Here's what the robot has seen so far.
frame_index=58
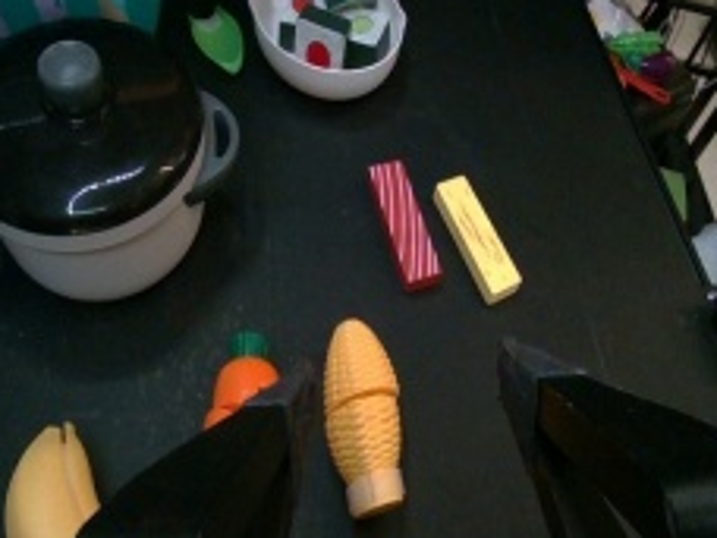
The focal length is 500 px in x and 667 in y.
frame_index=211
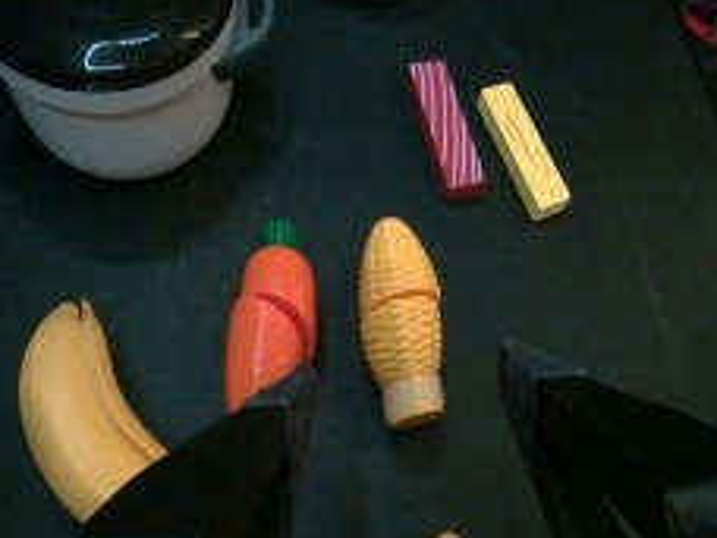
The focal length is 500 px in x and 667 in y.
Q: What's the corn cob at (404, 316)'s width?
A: ~37 millimetres
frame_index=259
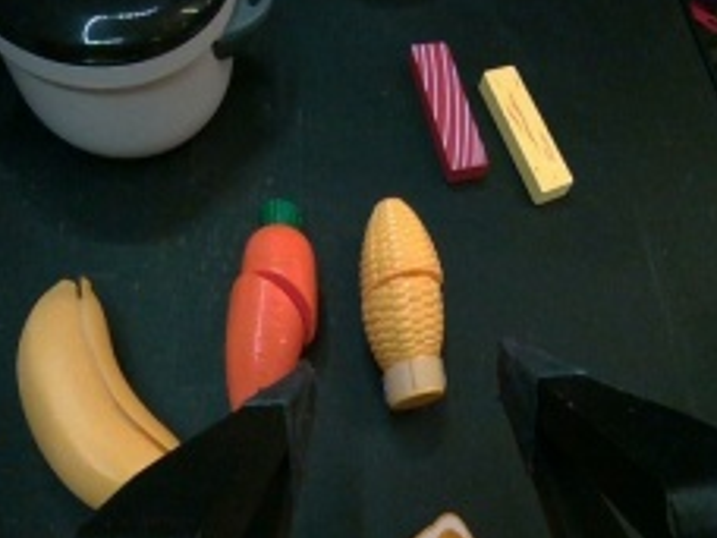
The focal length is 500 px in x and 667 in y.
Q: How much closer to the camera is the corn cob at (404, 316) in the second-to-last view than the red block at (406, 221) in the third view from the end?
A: 108 millimetres
